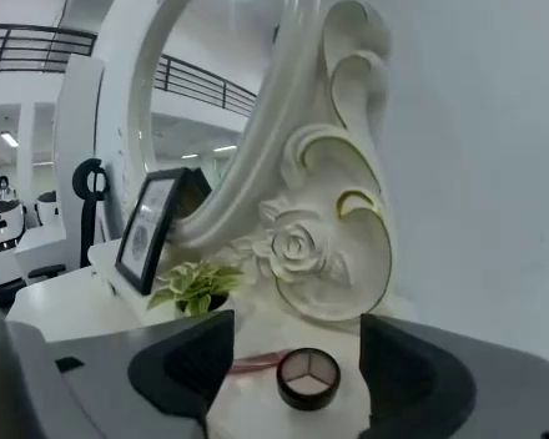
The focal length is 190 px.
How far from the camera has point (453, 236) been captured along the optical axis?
11.9 centimetres

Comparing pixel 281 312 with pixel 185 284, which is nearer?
pixel 185 284

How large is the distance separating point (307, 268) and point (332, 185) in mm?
77

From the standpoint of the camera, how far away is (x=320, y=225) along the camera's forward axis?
0.543 feet

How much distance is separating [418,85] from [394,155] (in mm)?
68

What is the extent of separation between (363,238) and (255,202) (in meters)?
0.117

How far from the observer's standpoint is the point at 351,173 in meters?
0.144

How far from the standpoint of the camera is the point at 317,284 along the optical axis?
18.5 cm

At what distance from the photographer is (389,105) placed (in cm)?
12.8

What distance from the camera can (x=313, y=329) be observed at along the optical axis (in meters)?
0.186

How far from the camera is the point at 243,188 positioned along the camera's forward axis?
201mm

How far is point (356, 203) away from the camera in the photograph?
0.146m

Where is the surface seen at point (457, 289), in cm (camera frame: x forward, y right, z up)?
(11.9, 16.7, -6.5)

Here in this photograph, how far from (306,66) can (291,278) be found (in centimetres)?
19.9

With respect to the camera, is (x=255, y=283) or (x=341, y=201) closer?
(x=341, y=201)

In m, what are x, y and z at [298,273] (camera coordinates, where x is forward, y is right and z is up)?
(0.171, 0.022, -0.051)

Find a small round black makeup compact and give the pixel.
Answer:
(308, 376)
